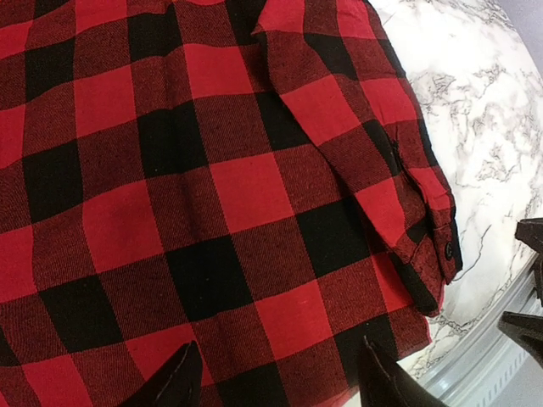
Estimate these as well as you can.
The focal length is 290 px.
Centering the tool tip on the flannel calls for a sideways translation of 3 cm left.
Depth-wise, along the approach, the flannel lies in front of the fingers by 8 cm.
